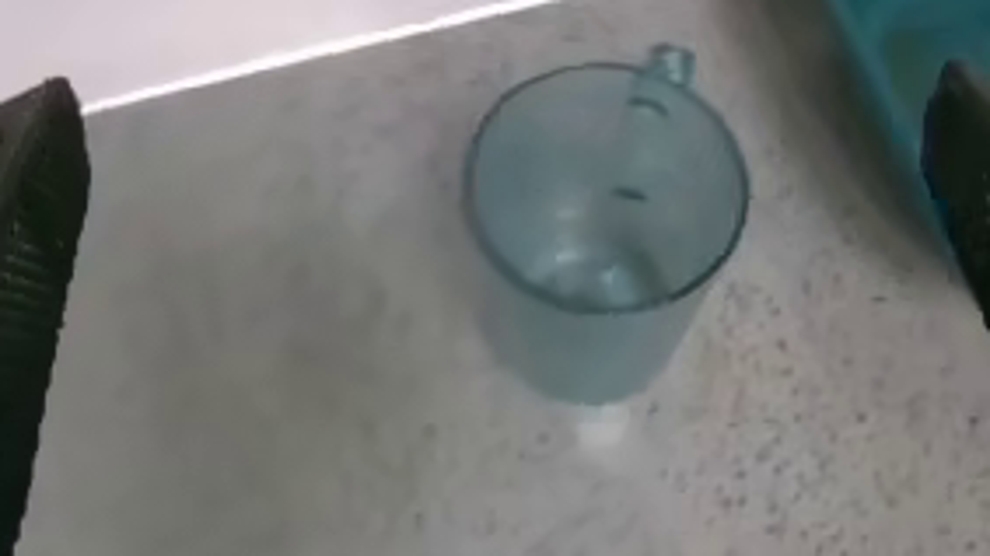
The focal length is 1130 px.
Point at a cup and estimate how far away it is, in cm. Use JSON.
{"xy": [603, 194], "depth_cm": 42.2}
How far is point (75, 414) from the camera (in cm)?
42.1
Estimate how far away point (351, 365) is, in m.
0.424
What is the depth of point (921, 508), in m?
0.384
